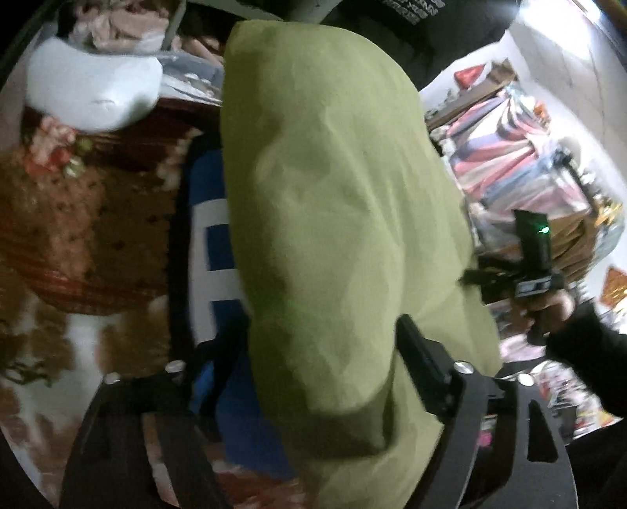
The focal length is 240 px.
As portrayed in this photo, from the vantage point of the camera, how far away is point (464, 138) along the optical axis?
6.283ft

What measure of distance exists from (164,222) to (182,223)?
0.022m

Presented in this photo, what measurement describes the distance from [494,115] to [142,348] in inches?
112.16

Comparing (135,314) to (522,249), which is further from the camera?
(522,249)

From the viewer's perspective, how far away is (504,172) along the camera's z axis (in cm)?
153.5

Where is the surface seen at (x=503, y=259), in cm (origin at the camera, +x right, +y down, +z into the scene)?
(30.1, 0.2, 30.6)

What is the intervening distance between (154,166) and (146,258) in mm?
124

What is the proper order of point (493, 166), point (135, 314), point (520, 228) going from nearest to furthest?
point (135, 314), point (520, 228), point (493, 166)

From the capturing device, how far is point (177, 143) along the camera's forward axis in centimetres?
26.3

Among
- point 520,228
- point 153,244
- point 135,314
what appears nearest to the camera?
point 135,314

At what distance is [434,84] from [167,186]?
148.81 inches

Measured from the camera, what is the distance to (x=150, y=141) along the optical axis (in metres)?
0.242

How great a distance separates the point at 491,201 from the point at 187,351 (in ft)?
7.474

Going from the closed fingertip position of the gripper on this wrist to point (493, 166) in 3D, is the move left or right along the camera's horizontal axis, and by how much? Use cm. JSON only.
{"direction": "right", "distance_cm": 158.5}

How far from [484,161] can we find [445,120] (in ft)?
2.873

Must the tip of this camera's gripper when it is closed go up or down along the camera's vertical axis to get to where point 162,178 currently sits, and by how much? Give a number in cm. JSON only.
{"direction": "up", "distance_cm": 13.7}

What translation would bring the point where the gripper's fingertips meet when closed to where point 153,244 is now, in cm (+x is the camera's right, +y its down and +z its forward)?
(-18.8, -5.0, 9.8)

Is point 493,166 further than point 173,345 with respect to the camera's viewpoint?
Yes

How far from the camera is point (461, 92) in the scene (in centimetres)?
223.5

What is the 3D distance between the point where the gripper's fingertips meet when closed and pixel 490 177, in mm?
2299

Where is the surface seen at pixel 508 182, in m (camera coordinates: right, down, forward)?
(1.623, -0.643, 1.498)

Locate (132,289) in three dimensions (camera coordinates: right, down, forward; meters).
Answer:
(-0.201, 0.034, 0.202)

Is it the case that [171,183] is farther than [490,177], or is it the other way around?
[490,177]

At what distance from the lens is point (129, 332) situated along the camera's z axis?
186 millimetres

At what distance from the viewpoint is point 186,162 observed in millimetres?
267

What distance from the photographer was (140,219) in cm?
22.6

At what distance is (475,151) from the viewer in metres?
1.792
